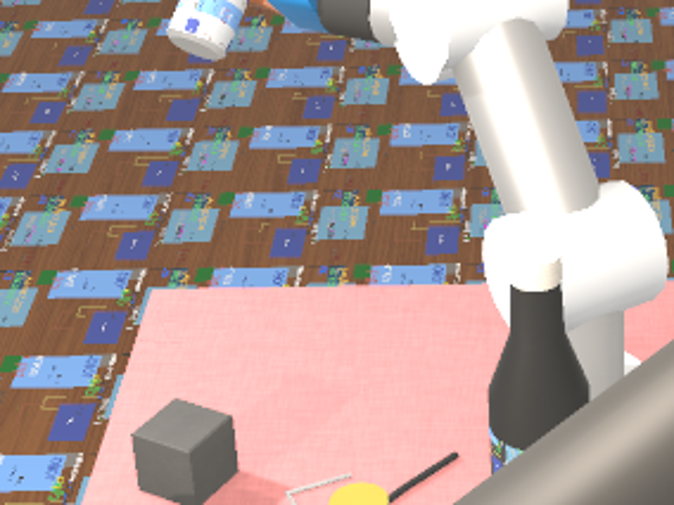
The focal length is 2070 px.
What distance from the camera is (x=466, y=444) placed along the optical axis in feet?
4.611

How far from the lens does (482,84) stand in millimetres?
1333

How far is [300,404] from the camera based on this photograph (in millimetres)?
1463

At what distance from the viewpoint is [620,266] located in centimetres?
131.5

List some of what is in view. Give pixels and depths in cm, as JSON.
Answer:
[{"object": "block", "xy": [186, 454], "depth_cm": 134.3}]

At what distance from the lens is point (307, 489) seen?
137.4cm
